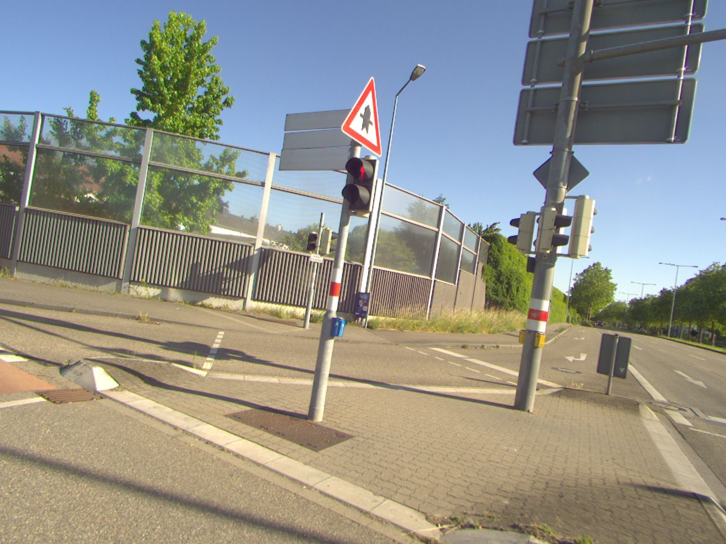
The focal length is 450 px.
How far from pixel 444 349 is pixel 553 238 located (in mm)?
8451

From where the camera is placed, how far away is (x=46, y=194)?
597 inches

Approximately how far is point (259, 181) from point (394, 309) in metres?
6.92

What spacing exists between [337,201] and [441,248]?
20.2 feet

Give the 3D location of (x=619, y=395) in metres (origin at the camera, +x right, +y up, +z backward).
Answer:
(5.55, -2.57, -9.65)

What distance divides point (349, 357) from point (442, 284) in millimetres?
11309

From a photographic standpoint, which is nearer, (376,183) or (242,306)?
(376,183)

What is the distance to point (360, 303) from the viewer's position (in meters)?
16.2

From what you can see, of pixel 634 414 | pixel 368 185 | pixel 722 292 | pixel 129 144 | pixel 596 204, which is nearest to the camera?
pixel 368 185

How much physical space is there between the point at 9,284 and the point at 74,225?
2.51 meters

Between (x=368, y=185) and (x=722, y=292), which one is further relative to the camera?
(x=722, y=292)

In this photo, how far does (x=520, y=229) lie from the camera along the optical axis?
6.95 meters

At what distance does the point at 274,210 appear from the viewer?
15.5 m

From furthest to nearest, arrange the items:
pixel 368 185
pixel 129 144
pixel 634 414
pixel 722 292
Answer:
pixel 722 292 > pixel 129 144 > pixel 634 414 > pixel 368 185

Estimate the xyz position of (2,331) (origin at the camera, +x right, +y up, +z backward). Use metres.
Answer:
(-6.10, -0.97, -7.53)

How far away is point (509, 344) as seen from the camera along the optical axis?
17.4 meters

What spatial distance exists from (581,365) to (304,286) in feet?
31.3

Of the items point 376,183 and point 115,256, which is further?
point 115,256

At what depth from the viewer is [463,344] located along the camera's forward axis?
15125 millimetres

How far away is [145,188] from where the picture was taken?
14802 mm

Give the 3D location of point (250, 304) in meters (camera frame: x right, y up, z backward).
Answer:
(-3.82, -1.08, -15.21)

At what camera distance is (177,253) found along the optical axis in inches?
581

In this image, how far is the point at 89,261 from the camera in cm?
1467
